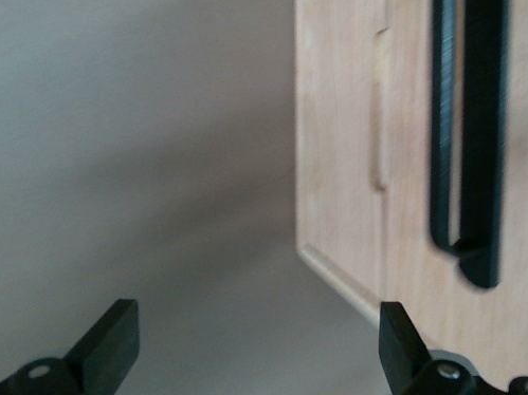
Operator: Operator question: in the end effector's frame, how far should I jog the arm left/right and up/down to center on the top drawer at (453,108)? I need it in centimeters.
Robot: 10.4 to the right, 6.7 up
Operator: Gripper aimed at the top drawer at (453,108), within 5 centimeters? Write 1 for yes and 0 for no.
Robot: 0
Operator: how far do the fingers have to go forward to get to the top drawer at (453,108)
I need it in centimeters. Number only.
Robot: 7.3
